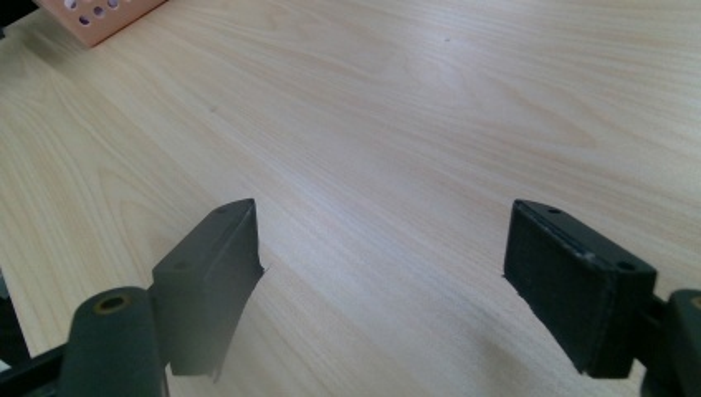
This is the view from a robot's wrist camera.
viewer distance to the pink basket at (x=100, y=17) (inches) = 13.2
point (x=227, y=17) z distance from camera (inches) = 12.6
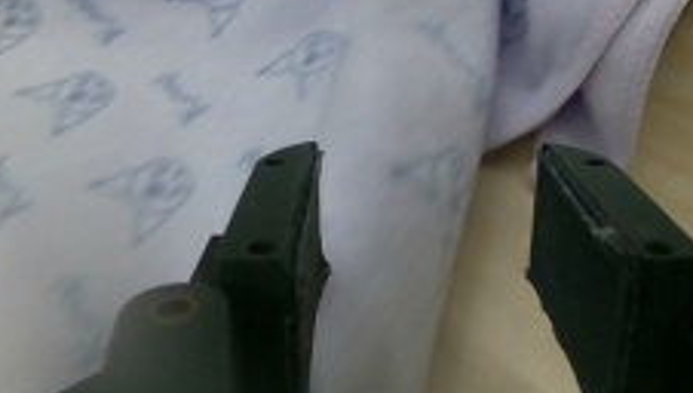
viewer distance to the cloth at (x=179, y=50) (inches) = 8.7
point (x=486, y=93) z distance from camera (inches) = 6.7
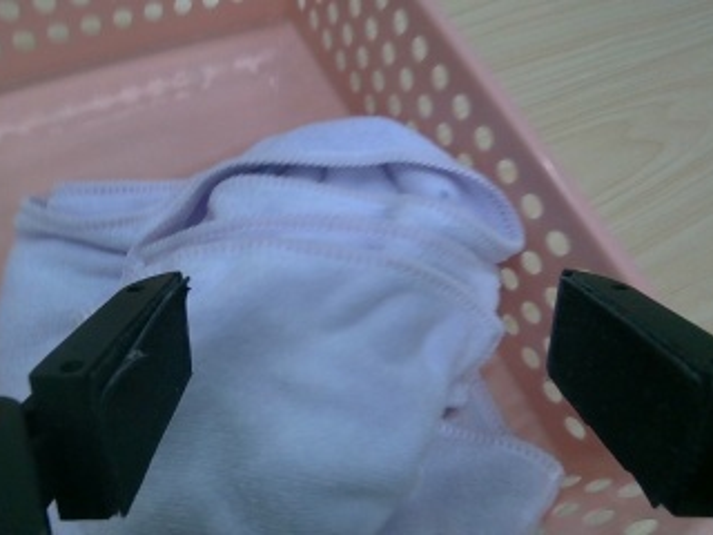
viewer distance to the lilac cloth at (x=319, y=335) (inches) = 6.6
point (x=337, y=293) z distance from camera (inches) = 6.7
